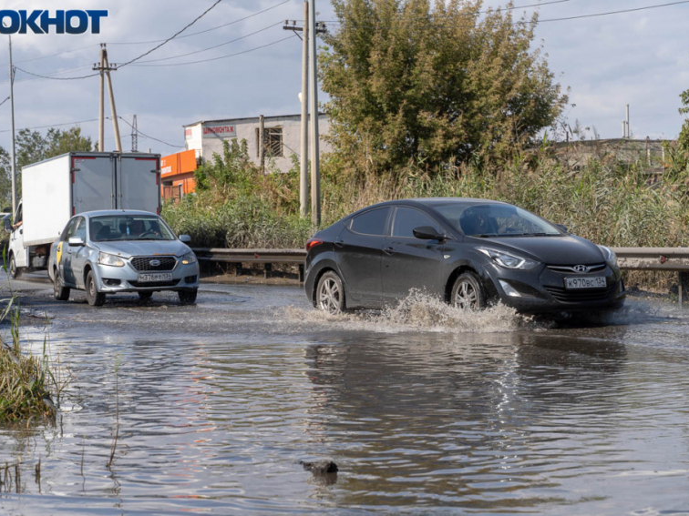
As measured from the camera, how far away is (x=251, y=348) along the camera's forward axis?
10.8m

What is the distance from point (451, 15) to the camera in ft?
127

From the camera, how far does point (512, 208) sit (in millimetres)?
13413

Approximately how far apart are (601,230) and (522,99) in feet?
67.2

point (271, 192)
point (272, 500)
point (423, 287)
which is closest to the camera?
point (272, 500)

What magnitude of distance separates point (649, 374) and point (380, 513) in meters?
4.66

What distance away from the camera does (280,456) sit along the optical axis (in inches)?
221

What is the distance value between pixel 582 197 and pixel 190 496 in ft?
48.1

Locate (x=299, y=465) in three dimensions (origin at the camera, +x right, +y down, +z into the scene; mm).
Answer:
(-228, 1048, 5404)

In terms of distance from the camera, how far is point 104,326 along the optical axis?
538 inches

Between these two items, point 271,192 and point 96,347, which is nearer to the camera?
point 96,347

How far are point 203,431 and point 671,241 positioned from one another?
12832 mm

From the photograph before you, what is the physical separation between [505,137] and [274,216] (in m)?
11.4

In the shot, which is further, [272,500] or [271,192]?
[271,192]

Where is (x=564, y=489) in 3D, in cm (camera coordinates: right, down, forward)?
(100, 105, 490)

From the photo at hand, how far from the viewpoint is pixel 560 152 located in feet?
75.1

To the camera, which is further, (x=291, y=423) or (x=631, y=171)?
(x=631, y=171)

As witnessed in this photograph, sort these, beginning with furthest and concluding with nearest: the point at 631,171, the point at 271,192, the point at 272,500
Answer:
1. the point at 271,192
2. the point at 631,171
3. the point at 272,500

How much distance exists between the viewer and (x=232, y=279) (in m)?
25.7

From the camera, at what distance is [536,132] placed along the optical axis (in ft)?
126

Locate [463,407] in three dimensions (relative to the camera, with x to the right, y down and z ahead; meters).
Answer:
(0.79, 0.99, 7.14)

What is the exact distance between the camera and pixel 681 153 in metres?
20.1

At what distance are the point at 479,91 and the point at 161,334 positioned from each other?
87.3 ft
